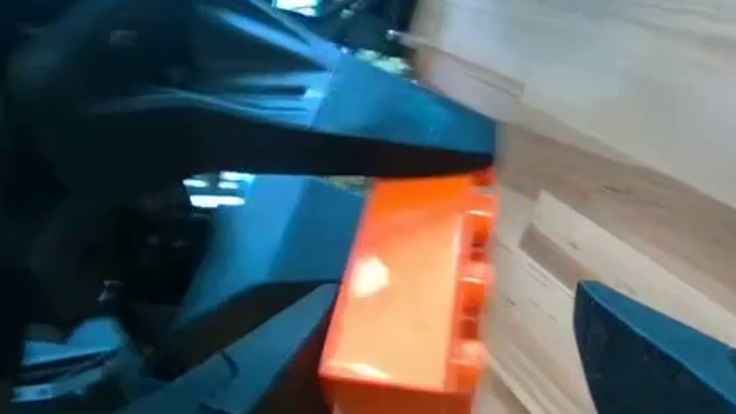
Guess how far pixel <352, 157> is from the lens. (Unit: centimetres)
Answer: Somewhere near 11.6 centimetres.
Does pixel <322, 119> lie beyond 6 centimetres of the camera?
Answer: yep
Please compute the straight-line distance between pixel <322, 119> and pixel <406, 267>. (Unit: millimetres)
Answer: Somewhere around 39 millimetres.
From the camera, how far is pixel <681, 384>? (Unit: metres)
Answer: 0.067 metres, roughly.
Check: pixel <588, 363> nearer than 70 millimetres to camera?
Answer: nope
